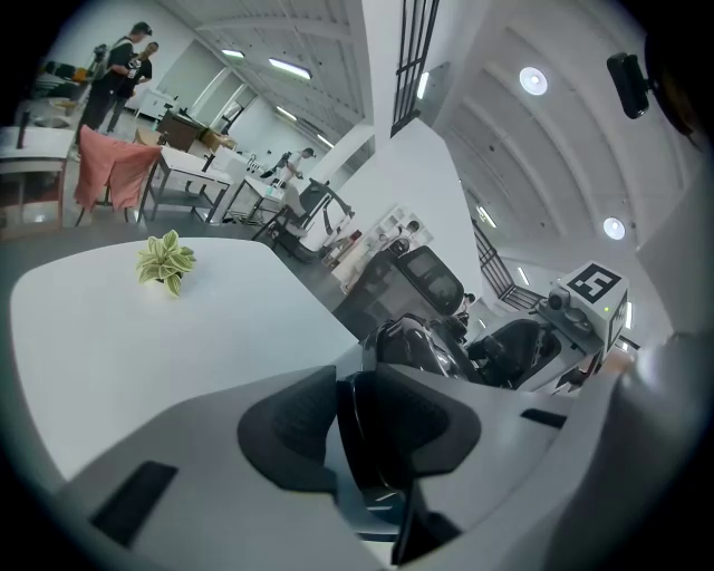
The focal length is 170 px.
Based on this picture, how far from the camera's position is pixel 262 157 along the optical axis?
4.954 m

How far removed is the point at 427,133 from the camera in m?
2.821

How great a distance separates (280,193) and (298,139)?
15.191 ft

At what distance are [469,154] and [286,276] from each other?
701.4 centimetres

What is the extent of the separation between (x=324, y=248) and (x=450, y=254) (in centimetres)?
257.4

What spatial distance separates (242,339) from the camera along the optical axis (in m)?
0.248

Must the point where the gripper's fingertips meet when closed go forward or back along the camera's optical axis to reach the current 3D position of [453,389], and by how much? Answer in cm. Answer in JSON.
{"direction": "back", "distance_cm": 5.4}

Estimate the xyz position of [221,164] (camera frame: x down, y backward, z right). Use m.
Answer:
(-2.799, -2.947, -3.188)

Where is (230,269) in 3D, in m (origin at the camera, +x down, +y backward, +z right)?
(-0.026, -0.335, -0.282)

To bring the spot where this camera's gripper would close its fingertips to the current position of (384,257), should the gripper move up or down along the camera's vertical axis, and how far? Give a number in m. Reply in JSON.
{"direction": "up", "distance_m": 0.163}

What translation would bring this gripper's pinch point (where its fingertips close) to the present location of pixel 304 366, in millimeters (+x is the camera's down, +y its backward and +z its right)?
(114, -193, -106)

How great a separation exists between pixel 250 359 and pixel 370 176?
378.8 centimetres

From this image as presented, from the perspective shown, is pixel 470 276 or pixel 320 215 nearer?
pixel 320 215

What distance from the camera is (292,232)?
71.57 inches

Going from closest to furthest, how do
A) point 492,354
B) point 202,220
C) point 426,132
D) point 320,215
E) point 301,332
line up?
point 492,354 → point 301,332 → point 202,220 → point 320,215 → point 426,132

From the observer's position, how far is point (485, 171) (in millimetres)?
4257

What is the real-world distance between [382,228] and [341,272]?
1189 mm

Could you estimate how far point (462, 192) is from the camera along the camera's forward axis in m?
2.955

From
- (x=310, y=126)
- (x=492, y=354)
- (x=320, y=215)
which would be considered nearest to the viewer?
(x=492, y=354)

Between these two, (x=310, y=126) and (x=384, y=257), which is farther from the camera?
(x=310, y=126)

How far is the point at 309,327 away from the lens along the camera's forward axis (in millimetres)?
402

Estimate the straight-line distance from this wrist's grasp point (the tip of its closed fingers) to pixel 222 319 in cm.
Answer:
26.9

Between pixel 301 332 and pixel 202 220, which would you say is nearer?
pixel 301 332

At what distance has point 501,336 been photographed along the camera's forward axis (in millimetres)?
157

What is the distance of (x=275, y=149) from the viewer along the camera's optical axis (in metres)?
4.873

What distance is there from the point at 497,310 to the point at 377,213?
4.953 m

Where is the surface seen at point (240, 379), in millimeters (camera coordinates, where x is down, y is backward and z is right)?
(144, -197, -165)
